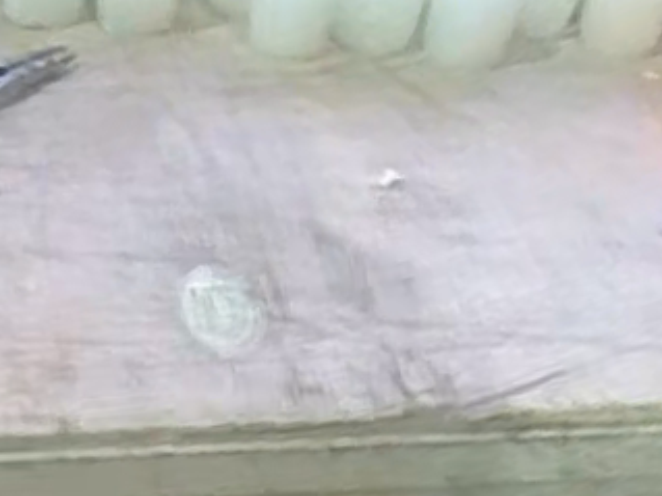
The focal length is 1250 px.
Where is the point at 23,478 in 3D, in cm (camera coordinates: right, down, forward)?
(-8.7, 6.6, 35.1)

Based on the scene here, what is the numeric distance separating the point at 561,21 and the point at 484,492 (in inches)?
10.01

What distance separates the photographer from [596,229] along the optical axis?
470 millimetres

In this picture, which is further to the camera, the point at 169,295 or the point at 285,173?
the point at 285,173

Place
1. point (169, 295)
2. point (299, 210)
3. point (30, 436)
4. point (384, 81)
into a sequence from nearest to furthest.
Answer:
point (30, 436), point (169, 295), point (299, 210), point (384, 81)

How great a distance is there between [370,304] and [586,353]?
68 mm

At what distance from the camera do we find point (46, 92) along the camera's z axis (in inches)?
18.41

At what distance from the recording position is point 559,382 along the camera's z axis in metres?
0.400

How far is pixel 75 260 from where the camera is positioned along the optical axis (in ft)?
1.313

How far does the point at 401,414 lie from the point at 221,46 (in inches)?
8.14

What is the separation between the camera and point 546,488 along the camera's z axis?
0.411m

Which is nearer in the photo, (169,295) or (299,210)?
(169,295)

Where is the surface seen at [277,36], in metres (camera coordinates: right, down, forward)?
(-0.023, -0.090, 0.533)

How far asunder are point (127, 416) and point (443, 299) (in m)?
0.117

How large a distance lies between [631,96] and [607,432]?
20.1 centimetres

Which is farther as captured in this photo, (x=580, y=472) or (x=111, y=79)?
(x=111, y=79)

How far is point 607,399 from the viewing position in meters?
0.400

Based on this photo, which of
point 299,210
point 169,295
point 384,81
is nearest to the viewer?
point 169,295

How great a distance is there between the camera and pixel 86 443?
1.158 ft

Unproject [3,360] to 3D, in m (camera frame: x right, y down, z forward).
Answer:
(-0.096, 0.033, 0.362)

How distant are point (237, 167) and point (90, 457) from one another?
14.0cm

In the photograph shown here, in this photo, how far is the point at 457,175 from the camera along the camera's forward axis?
18.70 inches

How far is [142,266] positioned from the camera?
0.404m
